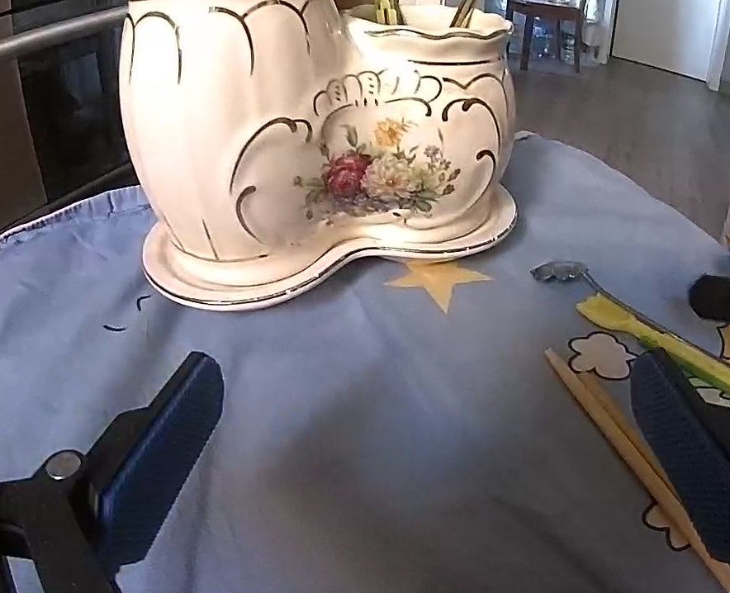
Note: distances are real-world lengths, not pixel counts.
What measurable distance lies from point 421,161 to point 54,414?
0.582 ft

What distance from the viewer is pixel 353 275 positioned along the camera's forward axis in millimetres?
245

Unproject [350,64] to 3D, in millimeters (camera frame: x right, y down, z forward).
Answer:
(-7, -87, 179)

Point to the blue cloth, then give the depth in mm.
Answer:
[347,460], 165 mm

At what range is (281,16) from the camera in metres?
0.147

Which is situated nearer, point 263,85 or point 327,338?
point 263,85

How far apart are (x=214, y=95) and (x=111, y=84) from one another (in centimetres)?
46.1

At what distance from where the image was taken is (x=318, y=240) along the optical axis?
0.216 meters

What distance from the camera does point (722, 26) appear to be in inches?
96.38

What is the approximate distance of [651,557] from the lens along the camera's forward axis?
0.125m

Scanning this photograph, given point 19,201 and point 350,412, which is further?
point 19,201

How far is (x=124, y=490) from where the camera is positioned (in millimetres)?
72

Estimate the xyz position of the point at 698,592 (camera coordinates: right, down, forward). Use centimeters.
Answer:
(9.6, 9.6, 11.1)

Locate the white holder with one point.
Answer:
(296,121)

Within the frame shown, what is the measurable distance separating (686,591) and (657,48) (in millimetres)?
3909

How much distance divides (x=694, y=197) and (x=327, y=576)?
1786 millimetres

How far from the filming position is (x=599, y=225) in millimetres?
279

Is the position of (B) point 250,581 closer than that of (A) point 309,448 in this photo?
Yes

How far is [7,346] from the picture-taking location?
0.610 ft
